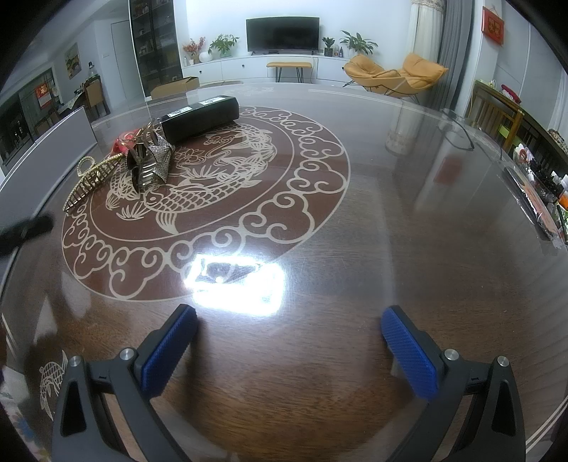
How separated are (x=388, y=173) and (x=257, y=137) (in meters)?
0.15

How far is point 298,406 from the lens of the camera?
0.288 ft

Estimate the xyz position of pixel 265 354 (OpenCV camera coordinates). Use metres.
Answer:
(-0.011, 0.057, 0.104)

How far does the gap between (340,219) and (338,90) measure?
402 millimetres

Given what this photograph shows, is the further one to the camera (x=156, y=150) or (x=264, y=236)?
(x=156, y=150)

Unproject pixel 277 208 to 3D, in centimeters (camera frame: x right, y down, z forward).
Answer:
(-0.7, -2.8, 16.4)

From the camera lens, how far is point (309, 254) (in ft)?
0.46

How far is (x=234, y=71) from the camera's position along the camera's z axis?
2.02 m

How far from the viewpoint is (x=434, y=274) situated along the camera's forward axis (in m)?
0.13

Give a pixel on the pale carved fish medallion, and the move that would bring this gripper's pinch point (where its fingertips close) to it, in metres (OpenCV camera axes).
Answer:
(220, 199), offset (-0.056, -0.074, 0.042)

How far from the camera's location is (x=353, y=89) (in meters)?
0.40

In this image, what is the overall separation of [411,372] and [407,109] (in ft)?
1.59

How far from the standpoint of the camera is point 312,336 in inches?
4.32

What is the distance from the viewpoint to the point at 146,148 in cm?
17.1

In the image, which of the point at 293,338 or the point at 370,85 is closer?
the point at 293,338

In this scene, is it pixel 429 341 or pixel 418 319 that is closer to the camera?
pixel 429 341

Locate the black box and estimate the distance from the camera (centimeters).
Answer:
(201, 117), 22.9 centimeters

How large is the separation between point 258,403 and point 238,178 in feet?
0.57

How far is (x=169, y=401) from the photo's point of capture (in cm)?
8.4
